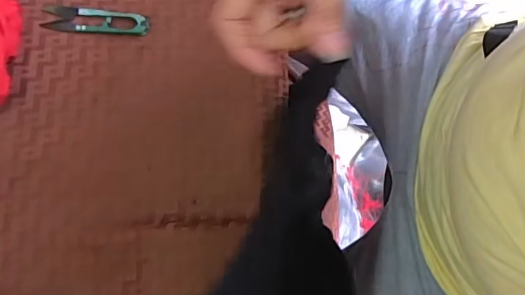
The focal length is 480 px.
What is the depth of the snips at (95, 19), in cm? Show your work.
Edge pixels: (41, 23), (149, 31)
Real size ≈ 10.5 cm
Apparent size = √((149 − 41)² + (31 − 23)²) = 108 px
Depth = focal length × real size ÷ apparent size = 480 × 10.5 ÷ 108 = 46.7 cm
